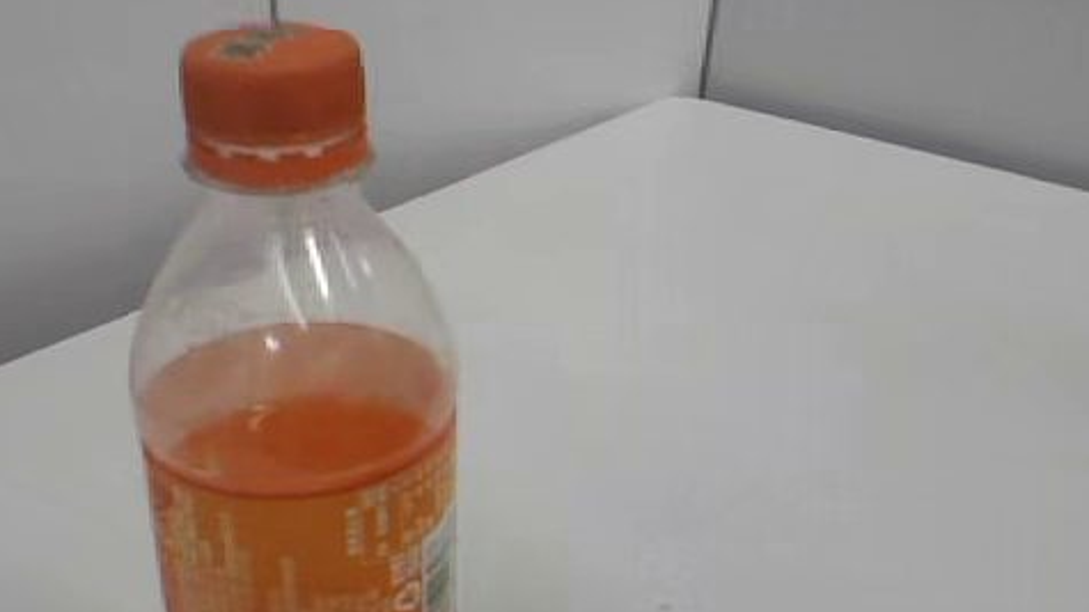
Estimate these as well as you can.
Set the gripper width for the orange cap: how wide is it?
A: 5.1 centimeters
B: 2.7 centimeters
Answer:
B
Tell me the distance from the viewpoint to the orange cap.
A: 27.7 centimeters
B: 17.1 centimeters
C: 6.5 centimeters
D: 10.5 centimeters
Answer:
B
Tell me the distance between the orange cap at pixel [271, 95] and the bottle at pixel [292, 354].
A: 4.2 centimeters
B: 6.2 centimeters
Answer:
A
